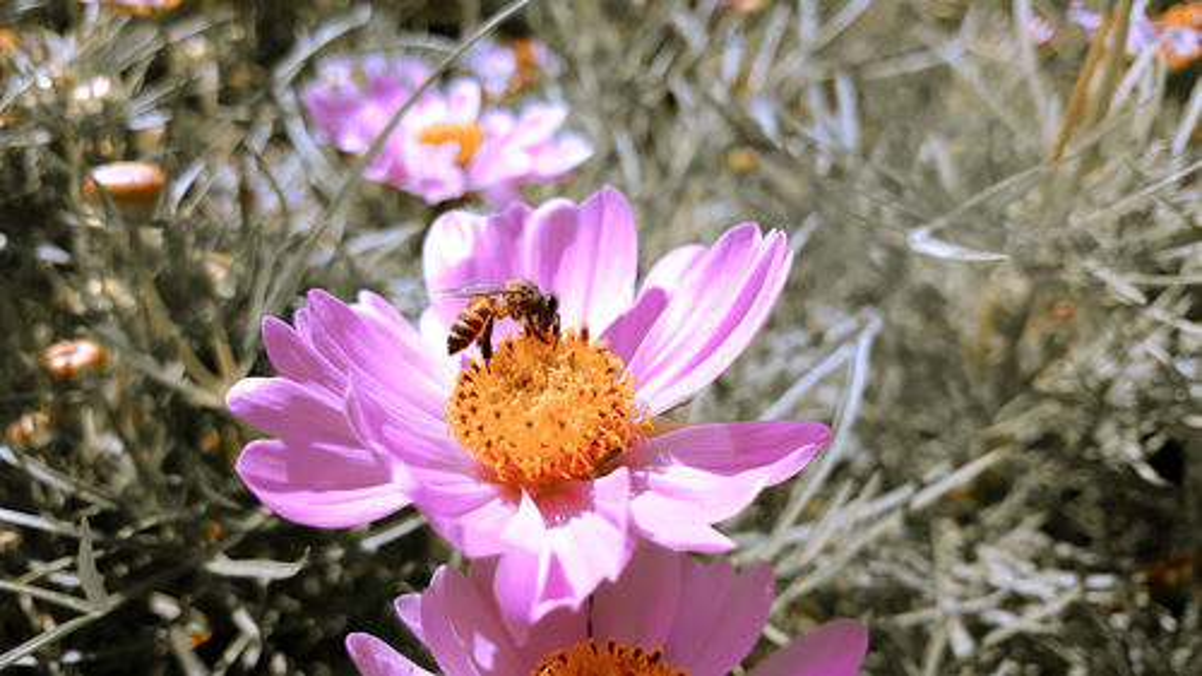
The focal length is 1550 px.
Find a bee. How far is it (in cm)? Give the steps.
Position in the image: (498, 309)
Endpoints: (450, 328), (558, 304)
Apparent size = sqrt((558 - 450)^2 + (328 - 304)^2) = 111 px
True size ≈ 1.1 cm
Depth = focal length * true size / apparent size = 1550 * 1.1 / 111 = 15.4 cm
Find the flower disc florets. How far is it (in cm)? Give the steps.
Position in the image: (544, 407)
Endpoints: (448, 417), (633, 400)
Apparent size = sqrt((633 - 448)^2 + (417 - 400)^2) = 186 px
True size ≈ 1.7 cm
Depth = focal length * true size / apparent size = 1550 * 1.7 / 186 = 14.2 cm
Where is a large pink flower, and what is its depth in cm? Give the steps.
Position in the image: (532, 405)
Endpoints: (244, 453), (820, 424)
Apparent size = sqrt((820 - 244)^2 + (453 - 424)^2) = 577 px
True size ≈ 5.4 cm
Depth = focal length * true size / apparent size = 1550 * 5.4 / 577 = 14.5 cm
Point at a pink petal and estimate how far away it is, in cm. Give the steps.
Position in the image: (539, 256)
Endpoints: (426, 258), (635, 253)
Apparent size = sqrt((635 - 426)^2 + (258 - 253)^2) = 209 px
True size ≈ 2.2 cm
Depth = focal length * true size / apparent size = 1550 * 2.2 / 209 = 16.3 cm
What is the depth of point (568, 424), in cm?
14.4
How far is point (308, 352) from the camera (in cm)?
14.0
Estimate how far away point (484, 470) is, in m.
0.147
